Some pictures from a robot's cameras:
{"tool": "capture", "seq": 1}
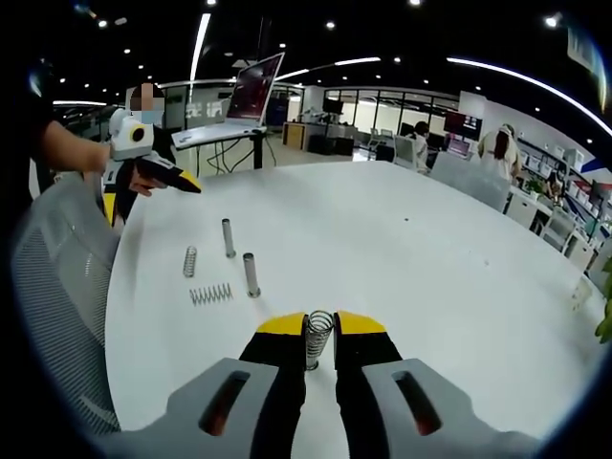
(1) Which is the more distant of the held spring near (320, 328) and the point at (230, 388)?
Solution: The held spring near (320, 328).
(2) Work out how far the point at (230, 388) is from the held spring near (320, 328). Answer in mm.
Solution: ~74 mm.
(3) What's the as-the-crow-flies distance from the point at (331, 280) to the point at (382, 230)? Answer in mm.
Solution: ~179 mm.
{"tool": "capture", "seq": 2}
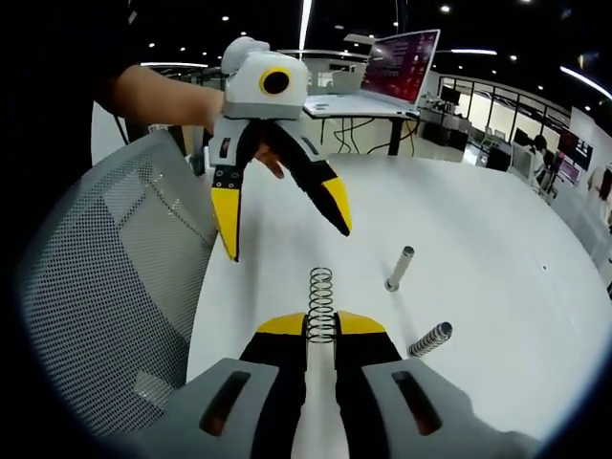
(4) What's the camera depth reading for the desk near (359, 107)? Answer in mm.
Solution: ~389 mm.
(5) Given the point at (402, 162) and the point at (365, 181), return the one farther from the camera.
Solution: The point at (402, 162).
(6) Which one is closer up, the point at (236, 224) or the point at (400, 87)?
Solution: The point at (236, 224).
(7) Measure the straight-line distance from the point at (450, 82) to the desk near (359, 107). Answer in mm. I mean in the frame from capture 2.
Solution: ~6373 mm.
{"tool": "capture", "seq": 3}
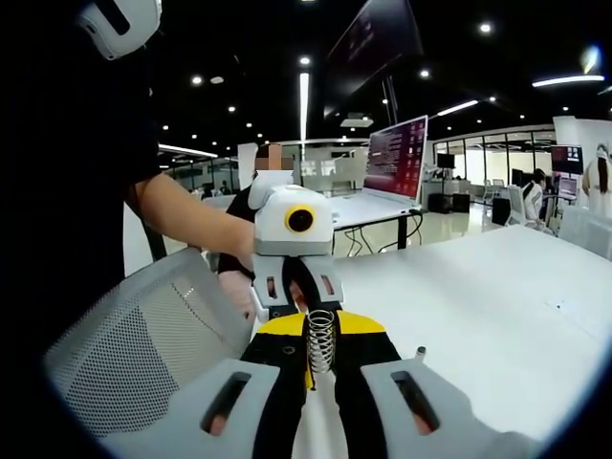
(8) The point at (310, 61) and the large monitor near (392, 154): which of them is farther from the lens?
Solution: The point at (310, 61).
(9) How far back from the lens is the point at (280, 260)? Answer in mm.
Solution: ~196 mm.
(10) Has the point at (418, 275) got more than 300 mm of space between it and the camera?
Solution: Yep.
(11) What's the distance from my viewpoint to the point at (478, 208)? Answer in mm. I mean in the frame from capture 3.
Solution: ~4131 mm.
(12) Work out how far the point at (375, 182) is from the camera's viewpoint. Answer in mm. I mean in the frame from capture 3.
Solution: ~686 mm.
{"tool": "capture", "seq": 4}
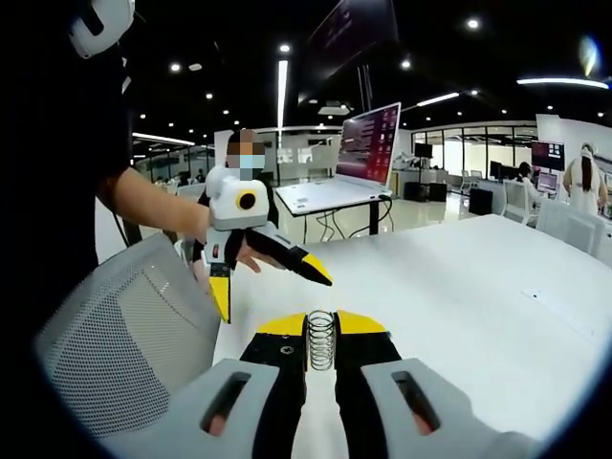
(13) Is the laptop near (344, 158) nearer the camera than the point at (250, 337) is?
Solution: Nope.
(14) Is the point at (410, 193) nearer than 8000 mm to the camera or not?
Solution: Yep.
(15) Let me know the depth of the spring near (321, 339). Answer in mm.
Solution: ~104 mm.
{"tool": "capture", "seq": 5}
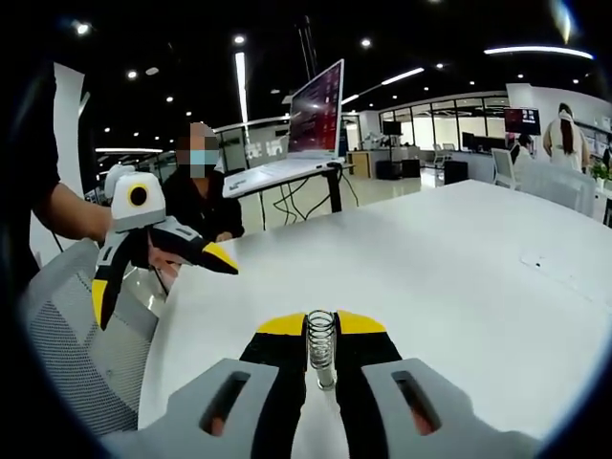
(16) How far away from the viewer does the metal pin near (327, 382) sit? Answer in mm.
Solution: ~131 mm.
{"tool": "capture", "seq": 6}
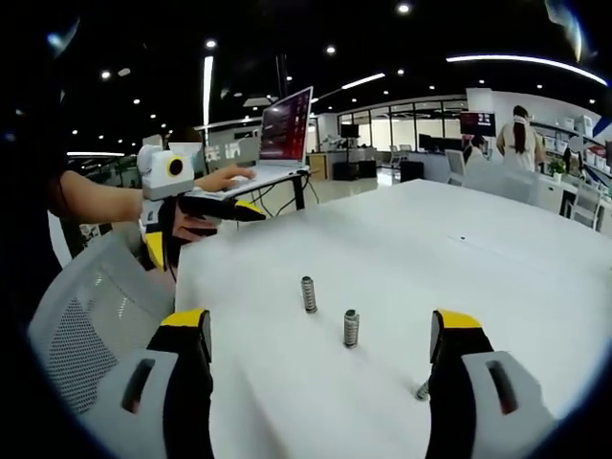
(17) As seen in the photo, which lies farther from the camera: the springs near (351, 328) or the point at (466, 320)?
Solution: The springs near (351, 328).
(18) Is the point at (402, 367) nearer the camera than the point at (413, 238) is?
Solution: Yep.
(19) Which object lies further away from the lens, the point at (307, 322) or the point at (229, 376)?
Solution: The point at (307, 322).
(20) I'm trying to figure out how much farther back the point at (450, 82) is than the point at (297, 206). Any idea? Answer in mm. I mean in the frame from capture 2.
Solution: ~3399 mm.
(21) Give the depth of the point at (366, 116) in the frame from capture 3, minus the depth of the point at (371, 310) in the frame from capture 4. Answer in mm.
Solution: 4364 mm.
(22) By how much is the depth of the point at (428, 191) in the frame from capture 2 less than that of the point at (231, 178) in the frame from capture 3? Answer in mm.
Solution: 5033 mm.
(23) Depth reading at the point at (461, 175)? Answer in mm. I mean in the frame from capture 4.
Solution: ~4507 mm.
